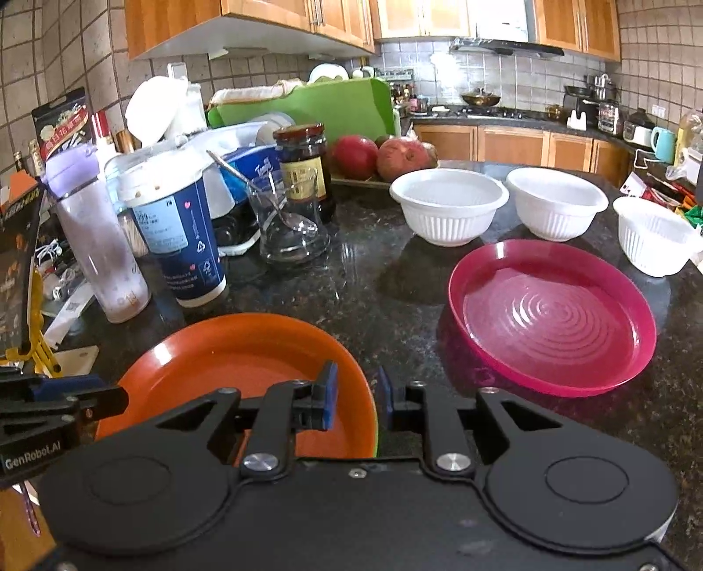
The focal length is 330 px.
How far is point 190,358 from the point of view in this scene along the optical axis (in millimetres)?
212

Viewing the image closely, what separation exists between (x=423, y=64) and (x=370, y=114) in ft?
7.641

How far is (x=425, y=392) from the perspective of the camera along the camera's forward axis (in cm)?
8.7

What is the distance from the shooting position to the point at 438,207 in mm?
270

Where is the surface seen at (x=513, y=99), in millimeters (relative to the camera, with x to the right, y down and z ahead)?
(1294, -1604, 2231)

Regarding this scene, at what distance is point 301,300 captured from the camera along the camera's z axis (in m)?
0.276

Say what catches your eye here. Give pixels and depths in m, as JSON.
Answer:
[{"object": "pink plate", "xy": [553, 316], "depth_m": 0.221}, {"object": "counter", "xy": [373, 299], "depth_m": 0.268}]

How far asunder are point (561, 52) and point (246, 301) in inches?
102.64

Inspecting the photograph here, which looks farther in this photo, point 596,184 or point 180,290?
point 596,184

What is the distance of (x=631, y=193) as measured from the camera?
5.284 feet

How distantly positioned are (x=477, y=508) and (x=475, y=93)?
275.7 cm

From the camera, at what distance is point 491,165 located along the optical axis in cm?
54.7

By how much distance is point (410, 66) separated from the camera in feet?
7.417

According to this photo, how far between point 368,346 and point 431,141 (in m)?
2.269

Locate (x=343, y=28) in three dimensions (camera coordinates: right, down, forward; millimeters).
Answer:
(-88, -1271, 1230)

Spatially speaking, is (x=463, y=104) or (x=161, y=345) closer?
(x=161, y=345)

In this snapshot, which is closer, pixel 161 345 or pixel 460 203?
pixel 161 345

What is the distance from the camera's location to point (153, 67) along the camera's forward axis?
0.611 metres
